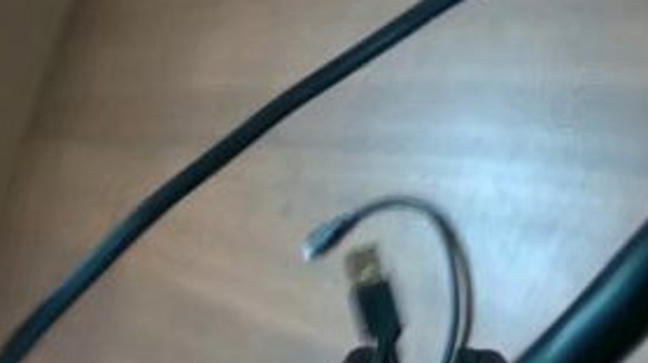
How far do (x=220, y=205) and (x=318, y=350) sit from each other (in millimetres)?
175

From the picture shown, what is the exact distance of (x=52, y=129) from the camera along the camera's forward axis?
3.052 feet

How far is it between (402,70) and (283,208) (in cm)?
14.7

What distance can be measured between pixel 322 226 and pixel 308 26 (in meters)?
0.179

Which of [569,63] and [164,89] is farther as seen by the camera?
[164,89]

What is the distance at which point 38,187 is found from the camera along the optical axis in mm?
917

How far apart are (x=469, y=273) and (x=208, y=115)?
334mm

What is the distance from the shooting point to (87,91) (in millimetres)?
894

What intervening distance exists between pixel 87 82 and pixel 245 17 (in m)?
0.275

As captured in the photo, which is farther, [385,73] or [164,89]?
[164,89]

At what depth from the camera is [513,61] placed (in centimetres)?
48.3

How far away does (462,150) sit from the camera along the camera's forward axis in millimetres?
498

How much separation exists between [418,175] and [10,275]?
0.577m

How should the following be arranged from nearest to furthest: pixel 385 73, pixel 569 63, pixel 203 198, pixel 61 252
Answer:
pixel 569 63
pixel 385 73
pixel 203 198
pixel 61 252

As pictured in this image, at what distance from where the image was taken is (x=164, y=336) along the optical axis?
68.1cm

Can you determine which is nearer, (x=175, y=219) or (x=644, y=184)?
(x=644, y=184)

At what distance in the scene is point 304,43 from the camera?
640 millimetres

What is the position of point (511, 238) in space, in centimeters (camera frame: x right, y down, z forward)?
(11.5, 3.5, 45.7)

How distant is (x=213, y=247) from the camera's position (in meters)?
0.663

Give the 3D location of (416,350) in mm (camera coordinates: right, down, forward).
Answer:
(60, 107, 490)

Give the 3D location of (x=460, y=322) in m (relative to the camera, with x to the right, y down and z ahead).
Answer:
(0.085, 0.087, 0.471)

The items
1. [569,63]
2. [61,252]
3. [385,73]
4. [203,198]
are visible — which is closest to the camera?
[569,63]

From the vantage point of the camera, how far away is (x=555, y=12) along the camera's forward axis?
0.467 metres
